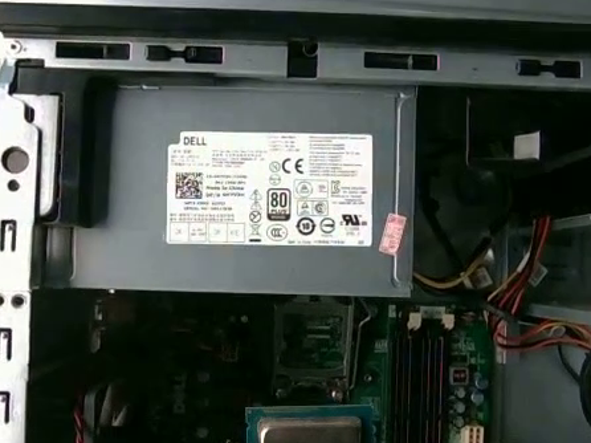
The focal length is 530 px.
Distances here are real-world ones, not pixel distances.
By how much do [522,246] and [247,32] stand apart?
0.24m

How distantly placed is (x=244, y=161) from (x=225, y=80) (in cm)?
3.0

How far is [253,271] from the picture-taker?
0.645 ft

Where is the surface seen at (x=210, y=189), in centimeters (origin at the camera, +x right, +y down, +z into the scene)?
(-3.2, -1.2, 19.8)

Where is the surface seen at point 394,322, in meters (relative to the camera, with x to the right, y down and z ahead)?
(0.063, 0.065, 0.336)

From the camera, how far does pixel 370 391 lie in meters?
0.33

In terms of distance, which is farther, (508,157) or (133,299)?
(133,299)

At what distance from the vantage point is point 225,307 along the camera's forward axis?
0.33 meters

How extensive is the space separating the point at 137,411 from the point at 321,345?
12.0 centimetres

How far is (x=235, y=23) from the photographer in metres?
0.19

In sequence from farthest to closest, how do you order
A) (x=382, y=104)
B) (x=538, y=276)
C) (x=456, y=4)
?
(x=456, y=4) > (x=538, y=276) > (x=382, y=104)

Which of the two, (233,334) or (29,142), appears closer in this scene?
(29,142)

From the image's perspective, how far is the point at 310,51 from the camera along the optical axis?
198 millimetres

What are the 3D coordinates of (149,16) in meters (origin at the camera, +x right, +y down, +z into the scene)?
(-0.052, -0.073, 0.191)

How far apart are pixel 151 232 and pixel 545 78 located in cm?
15.6

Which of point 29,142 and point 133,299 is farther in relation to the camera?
point 133,299

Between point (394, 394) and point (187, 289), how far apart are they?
0.619 feet

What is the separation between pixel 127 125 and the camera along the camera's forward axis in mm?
199

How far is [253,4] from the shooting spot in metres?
0.37

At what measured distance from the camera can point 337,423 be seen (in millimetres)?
147

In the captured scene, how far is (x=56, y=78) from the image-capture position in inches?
7.42

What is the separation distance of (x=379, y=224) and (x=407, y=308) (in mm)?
151

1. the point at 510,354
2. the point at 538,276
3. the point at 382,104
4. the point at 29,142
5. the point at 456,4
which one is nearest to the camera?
the point at 29,142
